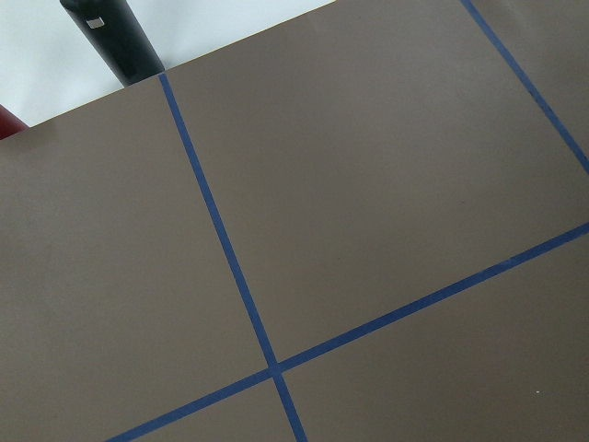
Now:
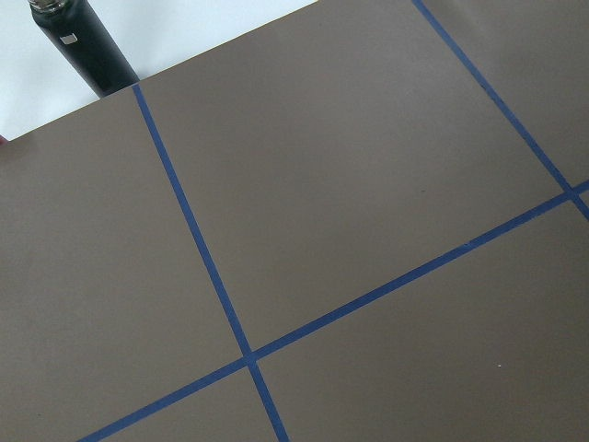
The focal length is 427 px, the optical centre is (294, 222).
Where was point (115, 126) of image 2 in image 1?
[140, 117]
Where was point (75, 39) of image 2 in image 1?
[101, 23]
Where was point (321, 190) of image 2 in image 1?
[355, 195]
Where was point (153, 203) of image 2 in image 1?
[178, 201]
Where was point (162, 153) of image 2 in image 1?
[189, 148]
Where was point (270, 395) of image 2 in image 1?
[295, 409]
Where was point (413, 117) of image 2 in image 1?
[455, 122]
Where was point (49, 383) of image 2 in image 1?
[65, 384]
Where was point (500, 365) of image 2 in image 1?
[539, 391]
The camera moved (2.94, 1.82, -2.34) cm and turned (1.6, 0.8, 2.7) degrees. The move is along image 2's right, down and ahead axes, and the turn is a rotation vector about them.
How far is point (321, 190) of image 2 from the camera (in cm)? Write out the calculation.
Match in image 1: (355, 195)
Lens distortion: small
Corrected for the turn = (355, 195) rotated by (-1.6, -0.8, -2.7) degrees = (348, 204)
Shift in x = 348 − 321 = 27 px
Pixels from centre = 348 − 294 = 54 px
Depth = (focal length × move right − pixels from centre × move ahead) / shift = (427 × 2.94 − 54 × (-2.34)) / 27 = (1255.38 − (-126.36)) / 27 = 1381.74 / 27 = 51.2 cm
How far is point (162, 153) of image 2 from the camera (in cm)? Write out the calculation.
Match in image 1: (189, 148)
Lens distortion: small
Corrected for the turn = (189, 148) rotated by (-1.6, -0.8, -2.7) degrees = (180, 165)
Shift in x = 180 − 162 = 18 px
Pixels from centre = 180 − 294 = -114 px
Depth = (focal length × move right − pixels from centre × move ahead) / shift = (427 × 2.94 − (-114) × (-2.34)) / 18 = (1255.38 − 266.76) / 18 = 988.62 / 18 = 54.9 cm
